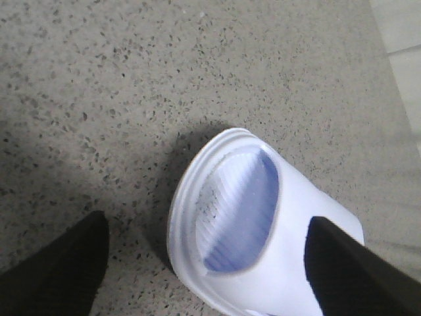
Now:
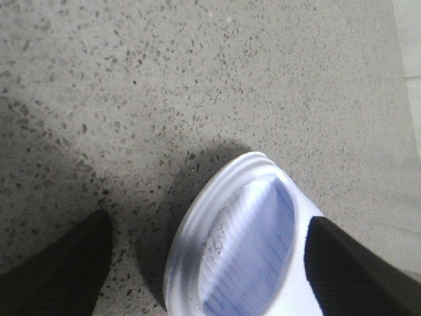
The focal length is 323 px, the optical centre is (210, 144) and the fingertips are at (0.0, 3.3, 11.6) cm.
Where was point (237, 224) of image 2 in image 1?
[229, 193]
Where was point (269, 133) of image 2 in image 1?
[253, 114]
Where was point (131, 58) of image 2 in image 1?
[117, 54]
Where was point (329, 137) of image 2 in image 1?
[314, 114]
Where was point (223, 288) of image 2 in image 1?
[221, 247]
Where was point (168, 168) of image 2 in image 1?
[162, 148]
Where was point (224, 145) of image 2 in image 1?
[211, 126]
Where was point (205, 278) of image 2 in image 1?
[203, 238]
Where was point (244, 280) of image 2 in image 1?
[239, 240]
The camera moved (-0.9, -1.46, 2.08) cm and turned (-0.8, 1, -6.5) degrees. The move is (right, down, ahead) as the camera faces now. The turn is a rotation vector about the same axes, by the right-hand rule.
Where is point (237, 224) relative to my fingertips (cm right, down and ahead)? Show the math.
In image 1: (229, 193)
Lens distortion: small
Corrected for the turn = (229, 193) rotated by (0.8, -1, 6.5) degrees = (218, 190)
Parallax in y = 190 - 224 = -34 px
Pixels from centre = 190 - 144 = 46 px
Depth = (focal length * move down - pixels from centre * move ahead) / parallax = (323 * (-1.46) - 46 * 2.08) / (-34) = (-471.58 - 95.68) / (-34) = -567.26 / (-34) = 16.7 cm
Right of the camera = (x - centre x) * depth / focal length = (237 - 210) * 16.7 / 323 = 1.4 cm
Down from the camera = (y - centre y) * depth / focal length = (224 - 144) * 16.7 / 323 = 4.1 cm
Offset = (right, down, depth) - fingertips = (1.4, 4.1, 16.7) - (0.0, 3.3, 11.6) = (1.4, 0.8, 5.1) cm
Between the fingers? no
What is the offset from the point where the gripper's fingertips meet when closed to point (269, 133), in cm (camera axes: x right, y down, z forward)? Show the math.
In image 1: (253, 114)
Lens distortion: small
Corrected for the turn = (253, 114) rotated by (0.8, -1, 6.5) degrees = (251, 114)
Parallax in y = 114 - 133 = -19 px
Pixels from centre = 114 - 144 = -30 px
Depth = (focal length * move down - pixels from centre * move ahead) / parallax = (323 * (-1.46) - (-30) * 2.08) / (-19) = (-471.58 - (-62.4)) / (-19) = -409.18 / (-19) = 21.5 cm
Right of the camera = (x - centre x) * depth / focal length = (269 - 210) * 21.5 / 323 = 3.9 cm
Down from the camera = (y - centre y) * depth / focal length = (133 - 144) * 21.5 / 323 = -0.7 cm
Offset = (right, down, depth) - fingertips = (3.9, -0.7, 21.5) - (0.0, 3.3, 11.6) = (3.9, -4.0, 9.9) cm
Between the fingers? no
